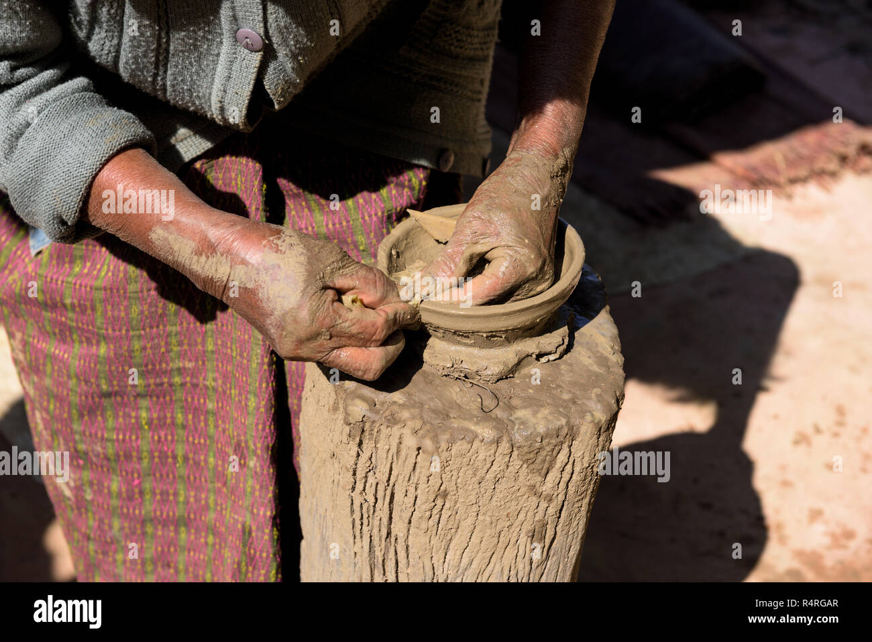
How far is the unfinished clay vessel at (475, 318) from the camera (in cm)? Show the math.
Opposite edges: (378, 264), (583, 264)
Actual size ≈ 14.4 cm
Size in pixels = 583 - 378 = 205 px
Focal length ≈ 1070 px
Distance = focal length × actual size / size in pixels = 1070 × 14.4 / 205 = 75.2 cm
